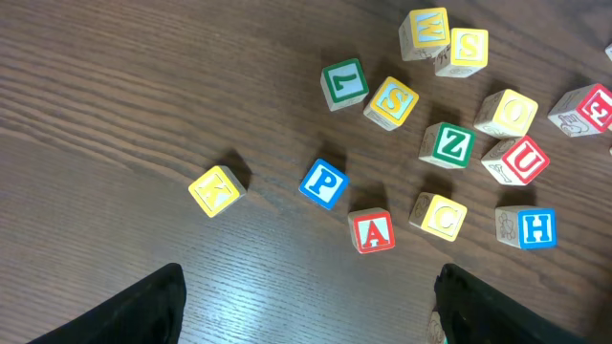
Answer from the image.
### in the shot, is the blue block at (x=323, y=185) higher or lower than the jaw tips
higher

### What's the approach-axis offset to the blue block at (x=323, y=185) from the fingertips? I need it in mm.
142mm

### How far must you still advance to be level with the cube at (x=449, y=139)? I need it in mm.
162mm

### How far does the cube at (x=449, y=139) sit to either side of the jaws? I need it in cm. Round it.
right 11cm

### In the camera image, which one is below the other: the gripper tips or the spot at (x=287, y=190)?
the gripper tips

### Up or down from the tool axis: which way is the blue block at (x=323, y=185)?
down

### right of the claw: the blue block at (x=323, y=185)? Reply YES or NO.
YES

